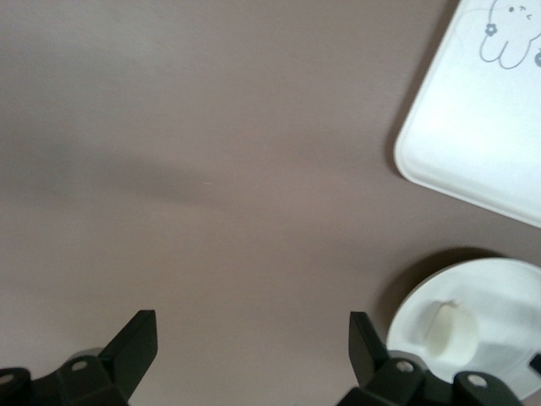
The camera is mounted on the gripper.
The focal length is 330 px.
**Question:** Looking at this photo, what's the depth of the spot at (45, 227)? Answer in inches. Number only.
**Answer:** 13.4

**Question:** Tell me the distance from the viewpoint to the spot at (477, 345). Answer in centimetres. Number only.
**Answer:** 34.7

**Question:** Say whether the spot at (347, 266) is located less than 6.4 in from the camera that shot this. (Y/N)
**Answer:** N.

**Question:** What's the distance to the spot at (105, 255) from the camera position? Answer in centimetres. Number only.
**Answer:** 35.2

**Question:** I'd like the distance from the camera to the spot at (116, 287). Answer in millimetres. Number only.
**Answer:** 365

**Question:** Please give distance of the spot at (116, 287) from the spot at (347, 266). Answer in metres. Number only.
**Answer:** 0.258

